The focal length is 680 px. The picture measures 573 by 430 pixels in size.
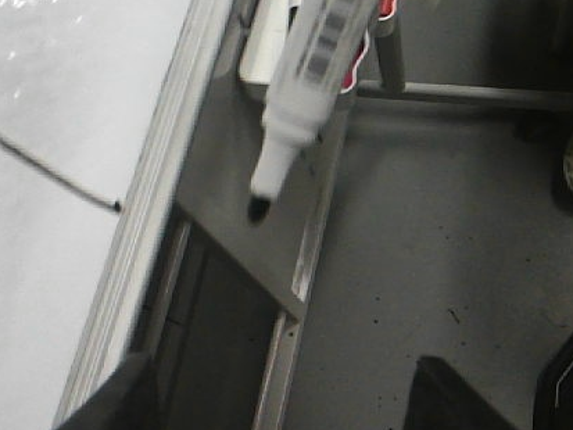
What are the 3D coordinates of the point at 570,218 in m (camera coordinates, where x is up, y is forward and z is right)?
(-0.005, 1.065, 0.439)

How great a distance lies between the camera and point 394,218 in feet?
3.733

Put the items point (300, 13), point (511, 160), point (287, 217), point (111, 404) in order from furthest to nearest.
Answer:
point (511, 160), point (287, 217), point (300, 13), point (111, 404)

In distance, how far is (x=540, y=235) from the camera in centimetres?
106.9

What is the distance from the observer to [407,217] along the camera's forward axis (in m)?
1.134

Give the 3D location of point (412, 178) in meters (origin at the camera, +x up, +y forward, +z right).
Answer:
(0.062, 1.156, 0.213)

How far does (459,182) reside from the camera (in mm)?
1135

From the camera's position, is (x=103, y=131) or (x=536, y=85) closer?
(x=103, y=131)

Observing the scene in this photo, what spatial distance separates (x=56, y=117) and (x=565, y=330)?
91.2 centimetres

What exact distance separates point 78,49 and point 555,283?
2.995 ft

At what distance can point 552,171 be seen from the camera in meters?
1.099

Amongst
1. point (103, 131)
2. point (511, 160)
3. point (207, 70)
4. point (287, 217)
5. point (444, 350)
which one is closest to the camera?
point (103, 131)

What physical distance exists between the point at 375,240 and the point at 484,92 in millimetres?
299

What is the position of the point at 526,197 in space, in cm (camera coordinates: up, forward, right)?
(2.8, 109.6, 38.2)

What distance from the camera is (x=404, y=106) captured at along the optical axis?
1208 millimetres

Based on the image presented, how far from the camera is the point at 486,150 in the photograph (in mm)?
1142

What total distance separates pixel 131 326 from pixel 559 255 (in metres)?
0.904

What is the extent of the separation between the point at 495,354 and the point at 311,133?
95.8 centimetres

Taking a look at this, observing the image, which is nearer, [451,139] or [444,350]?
[444,350]

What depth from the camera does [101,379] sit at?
0.906ft

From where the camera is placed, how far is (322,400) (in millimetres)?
1054

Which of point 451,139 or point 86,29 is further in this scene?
point 451,139

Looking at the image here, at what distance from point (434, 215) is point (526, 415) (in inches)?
13.06
